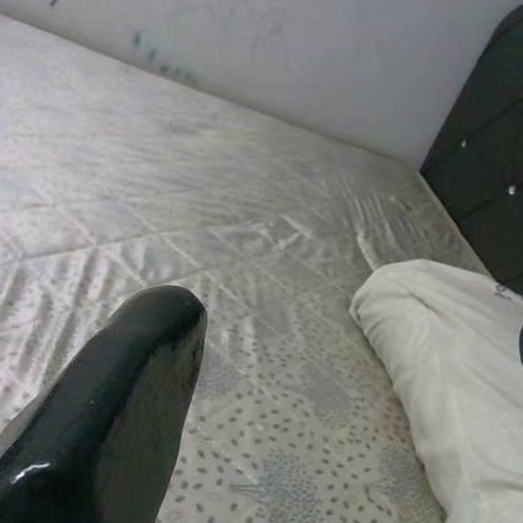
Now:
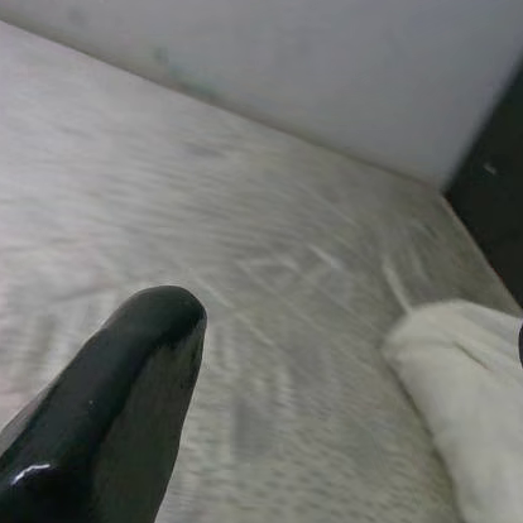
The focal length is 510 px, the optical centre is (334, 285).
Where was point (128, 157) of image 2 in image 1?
[103, 133]
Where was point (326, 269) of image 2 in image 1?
[297, 237]
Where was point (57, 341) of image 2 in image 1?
[28, 292]
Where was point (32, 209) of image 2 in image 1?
[7, 177]
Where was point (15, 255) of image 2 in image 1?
out of view
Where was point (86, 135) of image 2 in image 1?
[62, 113]
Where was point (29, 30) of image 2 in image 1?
[8, 16]
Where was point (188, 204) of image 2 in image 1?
[162, 175]
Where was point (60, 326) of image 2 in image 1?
[31, 279]
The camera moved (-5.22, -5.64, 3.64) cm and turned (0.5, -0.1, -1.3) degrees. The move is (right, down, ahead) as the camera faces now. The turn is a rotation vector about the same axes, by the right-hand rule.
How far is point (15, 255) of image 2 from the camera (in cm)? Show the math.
Match in image 1: out of view, so can't triangulate
Depth by eye ≈ 61.5 cm
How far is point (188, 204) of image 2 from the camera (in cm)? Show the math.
Match in image 1: (162, 175)
Lens distortion: small
With the camera's turn undone = (162, 175) rotated by (-0.5, 0.1, 1.3) degrees = (166, 176)
Parallax in y = 176 - 204 = -28 px
Pixels from centre = 176 - 285 = -109 px
Depth = (focal length × move down - pixels from centre × move ahead) / parallax = (510 × (-5.64) - (-109) × 3.64) / (-28) = (-2876.4 - (-396.76)) / (-28) = -2479.64 / (-28) = 88.6 cm
